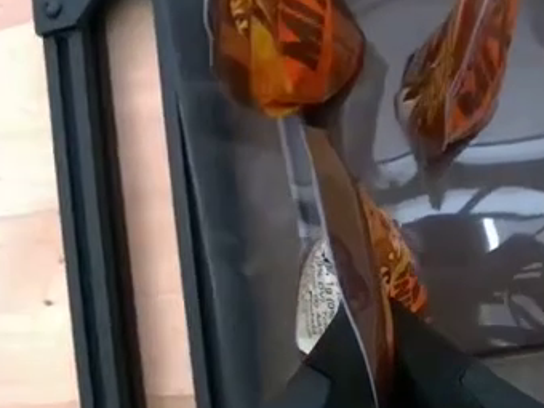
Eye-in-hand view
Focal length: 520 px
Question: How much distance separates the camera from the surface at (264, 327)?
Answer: 22.0 cm

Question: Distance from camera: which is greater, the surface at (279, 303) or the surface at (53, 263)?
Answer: The surface at (53, 263)

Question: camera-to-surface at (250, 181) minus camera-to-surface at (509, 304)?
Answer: 3.5 cm

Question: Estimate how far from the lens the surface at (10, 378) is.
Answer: 25.6 cm

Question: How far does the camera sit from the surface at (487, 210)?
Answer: 19.8 cm

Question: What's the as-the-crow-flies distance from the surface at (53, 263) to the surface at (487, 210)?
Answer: 19.9 cm

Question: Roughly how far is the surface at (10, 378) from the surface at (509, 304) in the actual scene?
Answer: 23.2 cm

